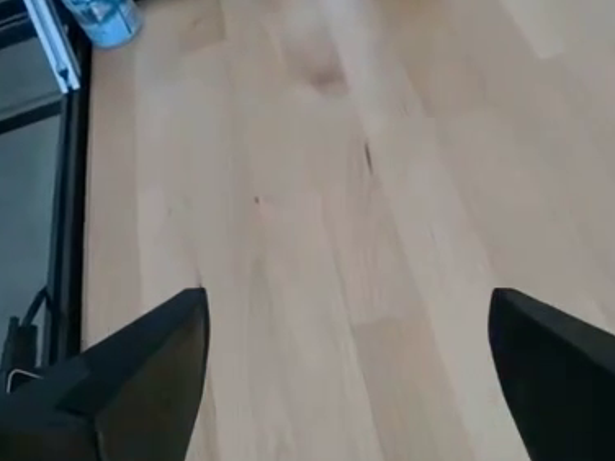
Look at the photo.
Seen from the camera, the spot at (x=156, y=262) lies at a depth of 392 millimeters.
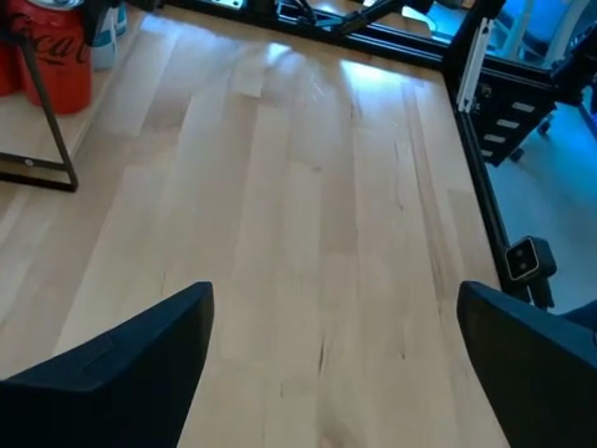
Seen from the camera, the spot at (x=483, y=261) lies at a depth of 514 millimeters.
